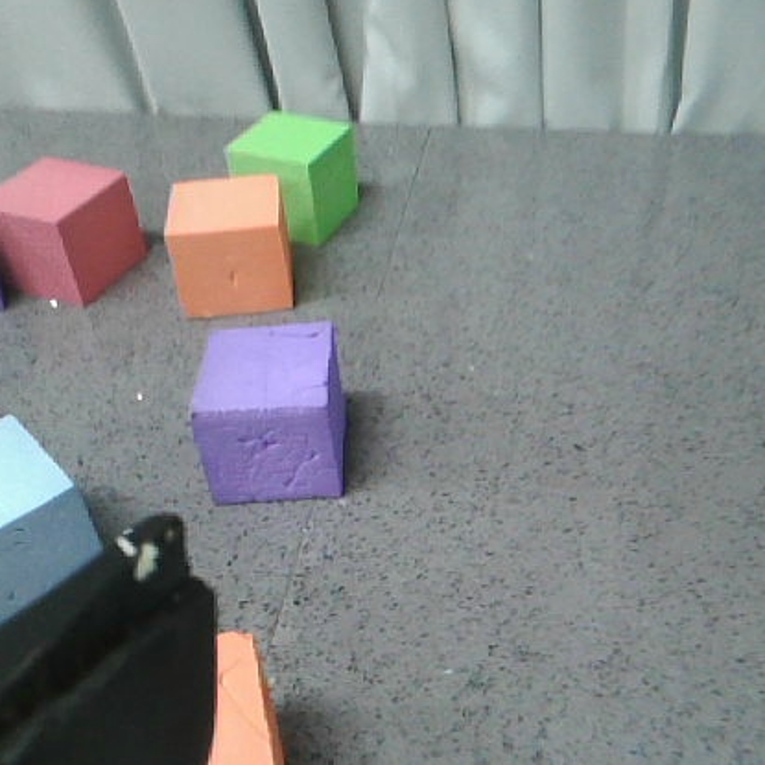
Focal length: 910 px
fingertips to the orange cube @ (227, 244): 422 mm
